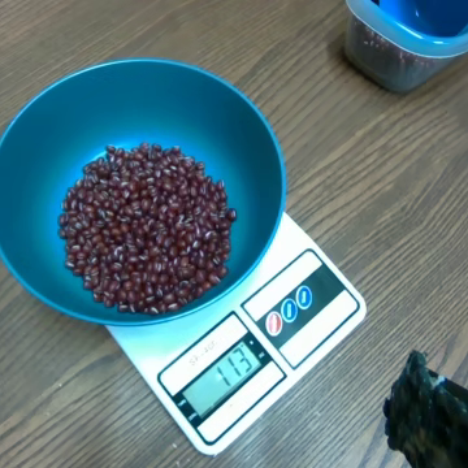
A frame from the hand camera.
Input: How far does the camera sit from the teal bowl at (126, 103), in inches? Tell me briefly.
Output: From where the picture was taken, the teal bowl at (126, 103) is about 11.3 in away.
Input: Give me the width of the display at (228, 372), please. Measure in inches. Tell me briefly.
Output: A grasp on the display at (228, 372) requires a jaw opening of about 0.8 in.
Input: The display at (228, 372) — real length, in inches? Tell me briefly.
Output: The object referred to as the display at (228, 372) is roughly 2.0 in long.
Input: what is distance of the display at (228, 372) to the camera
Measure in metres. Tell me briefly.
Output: In this image, the depth of the display at (228, 372) is roughly 0.276 m.
